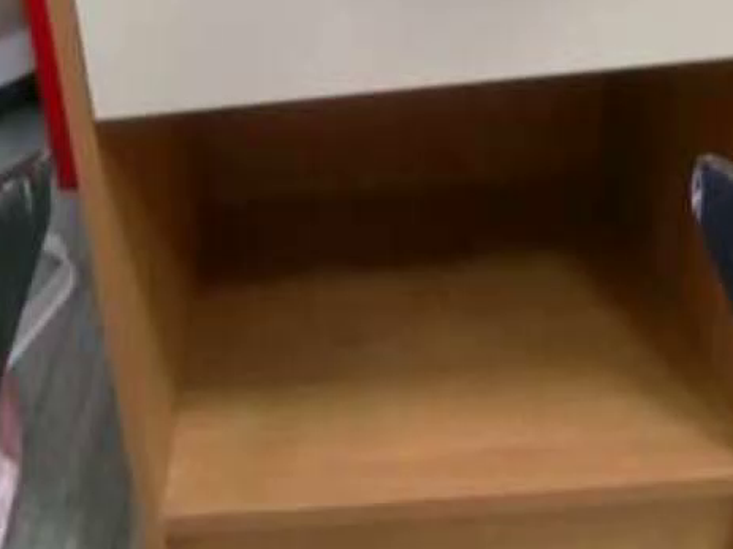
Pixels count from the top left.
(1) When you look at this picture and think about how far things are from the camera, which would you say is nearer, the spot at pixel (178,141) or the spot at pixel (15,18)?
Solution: The spot at pixel (178,141).
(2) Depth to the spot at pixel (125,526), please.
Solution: Around 55.8cm.
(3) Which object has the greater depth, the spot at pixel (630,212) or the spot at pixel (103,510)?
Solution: The spot at pixel (630,212).
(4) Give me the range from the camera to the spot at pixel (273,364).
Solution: Around 56.5cm.
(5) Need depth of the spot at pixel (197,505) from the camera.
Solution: Around 48.1cm.
